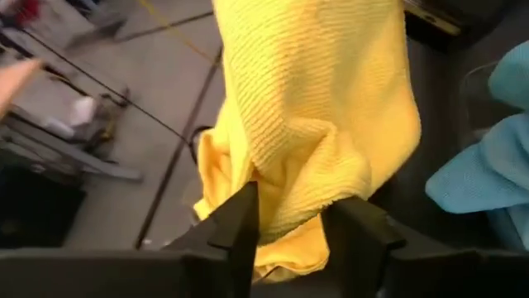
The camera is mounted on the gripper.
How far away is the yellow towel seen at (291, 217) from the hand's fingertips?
1.1 cm
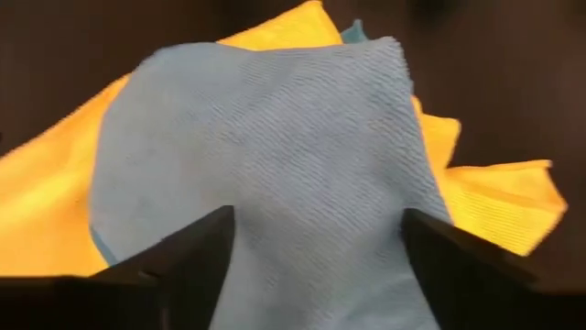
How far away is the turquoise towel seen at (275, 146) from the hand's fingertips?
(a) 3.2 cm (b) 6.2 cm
(a) 3.2 cm
